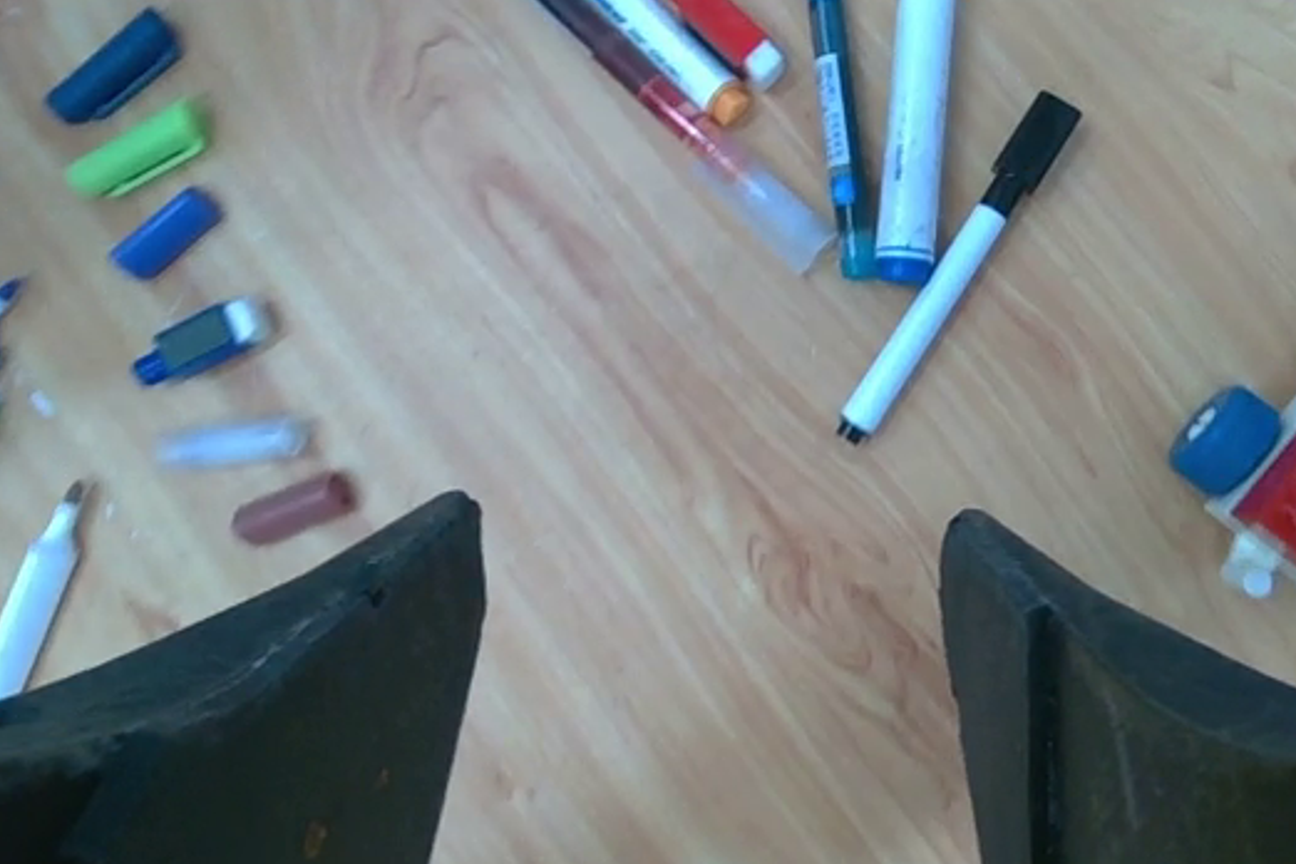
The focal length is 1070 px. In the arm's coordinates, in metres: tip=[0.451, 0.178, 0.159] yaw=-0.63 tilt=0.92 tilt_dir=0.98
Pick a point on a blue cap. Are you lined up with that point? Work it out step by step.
Blue cap: at (152, 249)
Spot straight below the gripper: (765, 483)
Error right in the picture ≈ -0.175 m
Error up in the picture ≈ 0.068 m
Picture right, in the arm's axes = (cos(yaw), sin(yaw)) = (cos(-0.63), sin(-0.63)) = (0.808, -0.589)
Picture up, in the arm's axes = (-sin(yaw), cos(yaw)) = (0.589, 0.808)
Move = error right * picture right + error up * picture up = -0.175 * (0.808, -0.589) + 0.068 * (0.589, 0.808) = (-0.101, 0.158) m
Target = tip + move = (0.451, 0.178) + (-0.101, 0.158) = (0.350, 0.336) m
Length of the move = sqrt((-0.101)^2 + 0.158^2) = 0.188 m
Lined up (within 0.02 m)? 0.188 >= 0.02, so no
